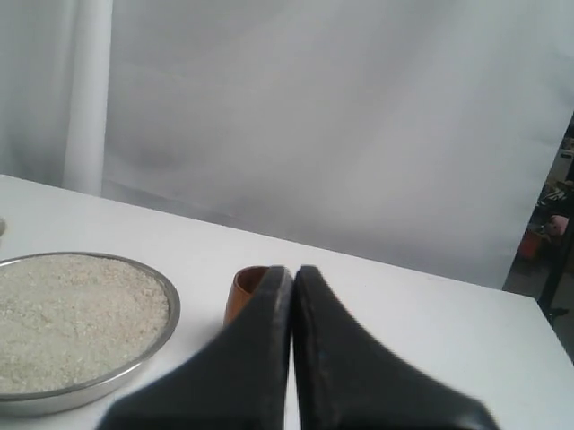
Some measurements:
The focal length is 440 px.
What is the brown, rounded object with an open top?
It looks like a small brown cup.
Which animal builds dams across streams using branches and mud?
The beaver
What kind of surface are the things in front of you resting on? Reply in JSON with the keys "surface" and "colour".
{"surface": "table", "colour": "white"}
Please verify whether the lens is less than 31cm from the steel plate at 170,309.
nope
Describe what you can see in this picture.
A round, shallow metal dish and a brown cup-like object stand in front of a plain pale backdrop, with dark gripper fingers reaching in from the bottom.
